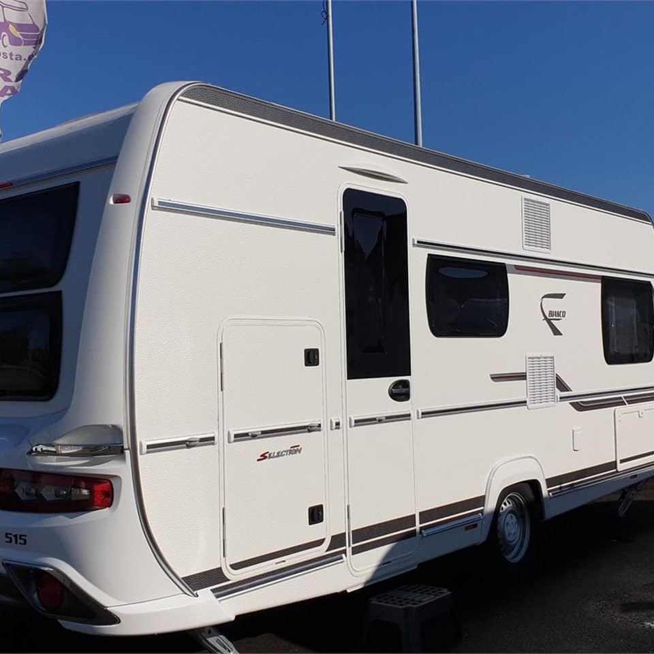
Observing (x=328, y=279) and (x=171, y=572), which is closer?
(x=171, y=572)

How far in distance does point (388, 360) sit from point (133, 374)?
1737mm

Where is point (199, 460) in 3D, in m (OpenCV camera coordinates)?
(-0.58, 0.60, 3.80)

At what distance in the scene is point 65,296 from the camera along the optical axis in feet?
12.4

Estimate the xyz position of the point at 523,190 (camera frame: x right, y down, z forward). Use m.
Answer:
(1.46, -1.01, 6.20)

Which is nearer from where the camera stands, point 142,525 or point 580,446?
point 142,525

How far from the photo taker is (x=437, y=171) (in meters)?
5.40

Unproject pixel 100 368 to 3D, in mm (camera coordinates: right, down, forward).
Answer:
(-954, 177, 3525)

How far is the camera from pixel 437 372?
17.0 feet

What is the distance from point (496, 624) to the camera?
5.12 metres

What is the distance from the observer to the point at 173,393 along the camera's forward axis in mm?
3713

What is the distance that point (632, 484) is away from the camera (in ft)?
24.9

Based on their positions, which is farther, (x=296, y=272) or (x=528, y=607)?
(x=528, y=607)

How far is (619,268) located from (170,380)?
5001mm

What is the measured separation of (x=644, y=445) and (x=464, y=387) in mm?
2942

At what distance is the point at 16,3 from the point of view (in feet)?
31.4

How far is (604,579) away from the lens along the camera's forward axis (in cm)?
604

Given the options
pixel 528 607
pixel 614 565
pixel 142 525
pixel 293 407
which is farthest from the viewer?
pixel 614 565

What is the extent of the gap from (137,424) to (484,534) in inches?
115

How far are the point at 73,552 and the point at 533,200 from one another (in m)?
4.25

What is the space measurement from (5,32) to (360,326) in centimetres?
700

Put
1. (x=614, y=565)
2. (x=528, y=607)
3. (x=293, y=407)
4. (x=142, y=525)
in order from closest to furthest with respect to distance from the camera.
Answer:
(x=142, y=525) → (x=293, y=407) → (x=528, y=607) → (x=614, y=565)

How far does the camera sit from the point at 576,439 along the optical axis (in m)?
6.54
